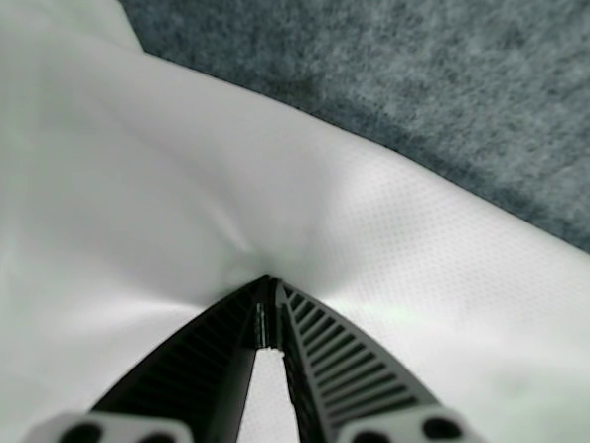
[INFO] range to point (129, 128): 11.0 centimeters
[INFO] point (110, 116) range from camera: 10.9 centimeters
[INFO] point (116, 212) or point (312, 332) in front: point (312, 332)
[INFO] estimated depth of point (495, 110): 10.6 centimeters
[INFO] point (465, 129) depth: 10.9 centimeters
